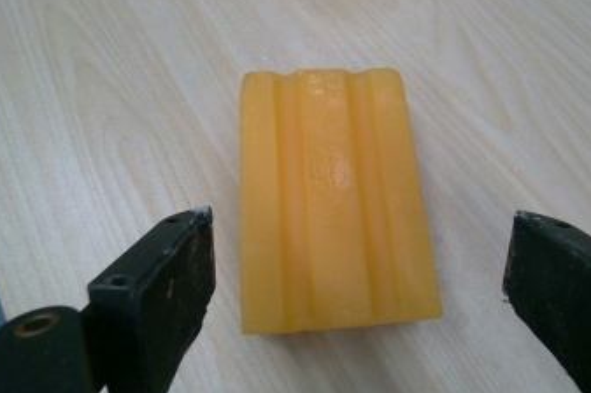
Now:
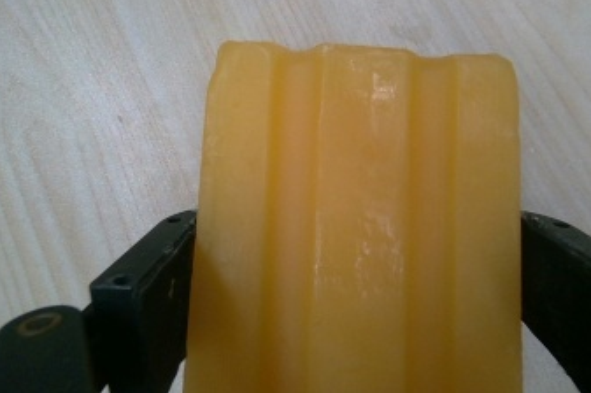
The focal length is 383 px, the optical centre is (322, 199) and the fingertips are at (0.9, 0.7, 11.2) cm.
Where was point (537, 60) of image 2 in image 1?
[423, 79]
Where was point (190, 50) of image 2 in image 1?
[217, 89]
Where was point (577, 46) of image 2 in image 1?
[445, 71]
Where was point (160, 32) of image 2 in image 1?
[198, 82]
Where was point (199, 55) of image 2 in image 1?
[222, 92]
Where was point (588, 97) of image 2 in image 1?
[456, 97]
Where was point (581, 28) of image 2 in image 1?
[446, 62]
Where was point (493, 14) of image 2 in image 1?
[394, 58]
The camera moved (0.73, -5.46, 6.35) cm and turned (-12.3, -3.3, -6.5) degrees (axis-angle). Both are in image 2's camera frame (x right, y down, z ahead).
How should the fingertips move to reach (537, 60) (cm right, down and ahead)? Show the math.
In image 1: (423, 79)
Lens distortion: small
Without the rotation = (423, 79) rotated by (12.3, 3.3, 6.5) degrees = (478, -7)
Disparity in y = -7 − 60 = -67 px
Pixels from centre = -7 − 199 = -206 px
Depth = (focal length × move down − pixels from centre × move ahead) / disparity = (383 × (-5.46) − (-206) × 6.35) / (-67) = (-2091.18 − (-1308.1)) / (-67) = -783.08 / (-67) = 11.7 cm
Right of the camera = (x − centre x) × depth / focal length = (537 − 322) × 11.7 / 383 = 6.6 cm
Down from the camera = (y − centre y) × depth / focal length = (60 − 199) × 11.7 / 383 = -4.2 cm
From the fingertips = (right, down, depth) − fingertips = (6.6, -4.2, 11.7) − (0.9, 0.7, 11.2) = (5.7, -4.9, 0.5) cm
Between the fingers? no
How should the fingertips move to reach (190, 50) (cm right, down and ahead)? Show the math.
In image 1: (217, 89)
Lens distortion: small
Without the rotation = (217, 89) rotated by (12.3, 3.3, 6.5) degrees = (251, -16)
Disparity in y = -16 − 50 = -66 px
Pixels from centre = -16 − 199 = -215 px
Depth = (focal length × move down − pixels from centre × move ahead) / disparity = (383 × (-5.46) − (-215) × 6.35) / (-66) = (-2091.18 − (-1365.25)) / (-66) = -725.93 / (-66) = 11.0 cm
Right of the camera = (x − centre x) × depth / focal length = (190 − 322) × 11.0 / 383 = -3.8 cm
Down from the camera = (y − centre y) × depth / focal length = (50 − 199) × 11.0 / 383 = -4.3 cm
From the fingertips = (right, down, depth) − fingertips = (-3.8, -4.3, 11.0) − (0.9, 0.7, 11.2) = (-4.7, -5.0, -0.2) cm
Between the fingers? no
